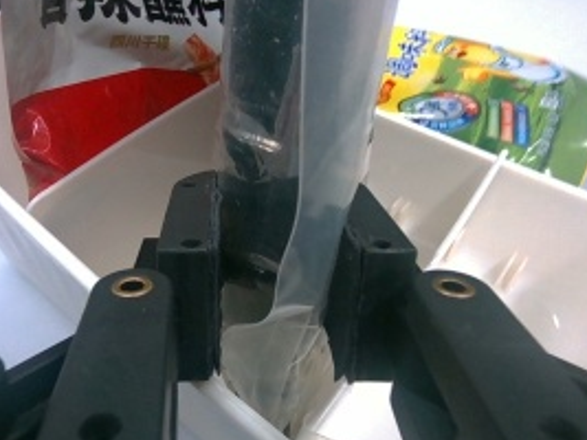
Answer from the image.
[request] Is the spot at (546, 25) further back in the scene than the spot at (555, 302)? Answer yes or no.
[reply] Yes
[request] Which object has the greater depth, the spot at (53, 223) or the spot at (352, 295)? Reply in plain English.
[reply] Of the spot at (53, 223) and the spot at (352, 295), the more remote from the camera is the spot at (53, 223).
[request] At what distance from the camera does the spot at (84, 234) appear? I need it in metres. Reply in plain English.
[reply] The estimated depth of the spot at (84, 234) from the camera is 0.161 meters.
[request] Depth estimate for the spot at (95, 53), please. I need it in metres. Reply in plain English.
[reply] From the viewpoint of this photo, the spot at (95, 53) is 0.172 meters away.
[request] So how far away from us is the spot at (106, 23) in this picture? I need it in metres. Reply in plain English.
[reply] The distance between the lens and the spot at (106, 23) is 0.172 meters.
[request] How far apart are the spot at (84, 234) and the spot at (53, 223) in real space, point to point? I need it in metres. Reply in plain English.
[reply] The distance from the spot at (84, 234) to the spot at (53, 223) is 0.015 meters.
